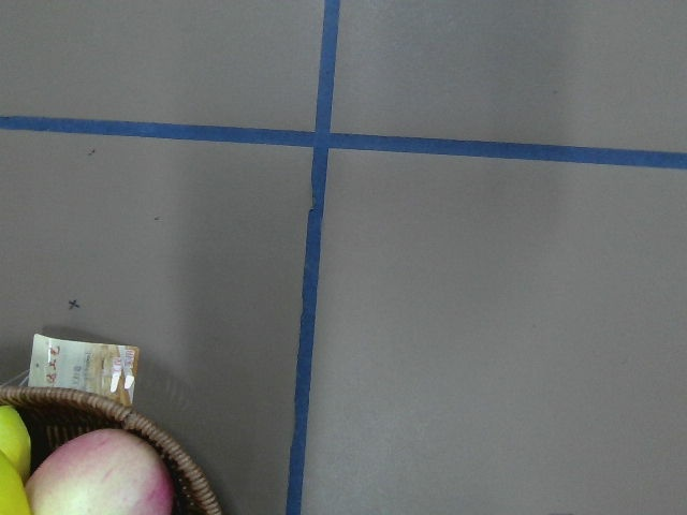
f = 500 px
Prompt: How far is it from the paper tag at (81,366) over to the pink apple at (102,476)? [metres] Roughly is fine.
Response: ~0.09 m

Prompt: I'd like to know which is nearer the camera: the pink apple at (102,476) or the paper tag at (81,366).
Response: the pink apple

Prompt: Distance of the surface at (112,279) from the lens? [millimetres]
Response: ~346 mm

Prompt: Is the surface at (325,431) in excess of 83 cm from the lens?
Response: no

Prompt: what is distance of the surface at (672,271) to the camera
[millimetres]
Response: ~311 mm

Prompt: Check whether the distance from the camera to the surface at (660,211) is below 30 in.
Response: yes

